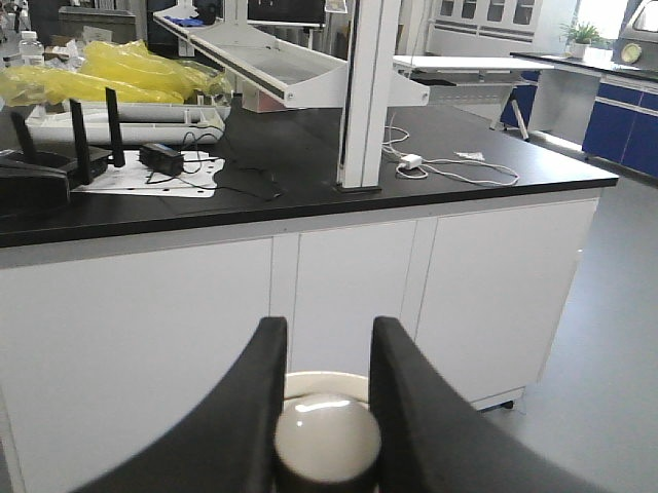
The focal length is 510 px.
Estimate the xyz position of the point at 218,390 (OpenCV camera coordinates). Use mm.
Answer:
(-19, 28, 87)

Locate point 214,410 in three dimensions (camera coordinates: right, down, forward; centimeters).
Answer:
(-1.8, 2.9, 8.0)

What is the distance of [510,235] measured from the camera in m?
1.30

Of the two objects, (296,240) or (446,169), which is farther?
(446,169)

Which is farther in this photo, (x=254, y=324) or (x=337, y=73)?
(x=254, y=324)

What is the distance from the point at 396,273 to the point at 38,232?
2.399 ft

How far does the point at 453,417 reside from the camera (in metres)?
0.08

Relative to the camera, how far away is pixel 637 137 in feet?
13.06

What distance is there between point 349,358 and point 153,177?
0.62 meters

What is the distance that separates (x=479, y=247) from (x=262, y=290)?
1.846ft

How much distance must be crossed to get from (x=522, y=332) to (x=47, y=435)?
1.22 meters

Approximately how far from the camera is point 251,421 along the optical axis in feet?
0.25

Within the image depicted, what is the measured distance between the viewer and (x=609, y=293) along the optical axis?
2.37 m

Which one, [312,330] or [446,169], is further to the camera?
[446,169]

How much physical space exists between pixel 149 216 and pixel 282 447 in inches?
34.15

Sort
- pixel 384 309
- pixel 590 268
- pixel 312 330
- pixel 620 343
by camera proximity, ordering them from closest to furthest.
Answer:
pixel 312 330 < pixel 384 309 < pixel 620 343 < pixel 590 268

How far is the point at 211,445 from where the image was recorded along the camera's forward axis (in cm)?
7.1

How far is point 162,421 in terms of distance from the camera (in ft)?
3.56

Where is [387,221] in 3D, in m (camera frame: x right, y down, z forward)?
(0.129, -0.013, 1.110)

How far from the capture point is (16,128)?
3.167ft

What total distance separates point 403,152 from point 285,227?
21.54 inches

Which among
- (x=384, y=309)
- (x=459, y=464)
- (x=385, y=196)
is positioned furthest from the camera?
(x=384, y=309)

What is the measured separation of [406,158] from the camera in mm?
1269
